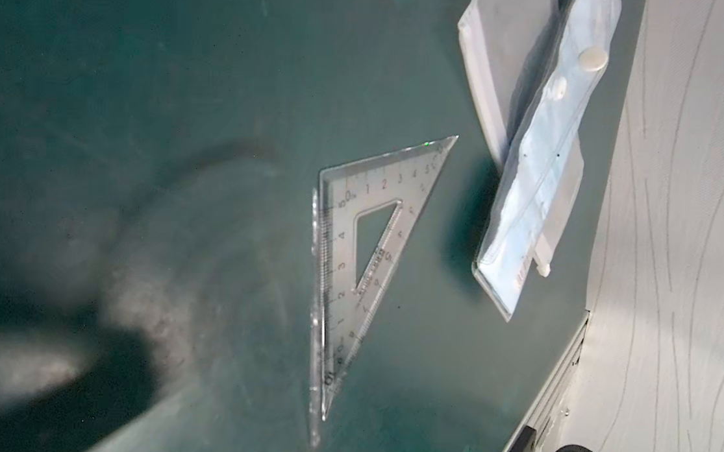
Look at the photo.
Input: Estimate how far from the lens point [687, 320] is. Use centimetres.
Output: 53.4 centimetres
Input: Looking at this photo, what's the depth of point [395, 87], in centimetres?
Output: 14.7 centimetres
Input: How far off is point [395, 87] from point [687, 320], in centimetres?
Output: 54.2 centimetres
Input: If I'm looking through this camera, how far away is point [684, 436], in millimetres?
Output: 577 millimetres
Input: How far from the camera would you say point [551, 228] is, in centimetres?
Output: 31.6 centimetres
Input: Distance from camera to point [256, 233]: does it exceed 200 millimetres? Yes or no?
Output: no
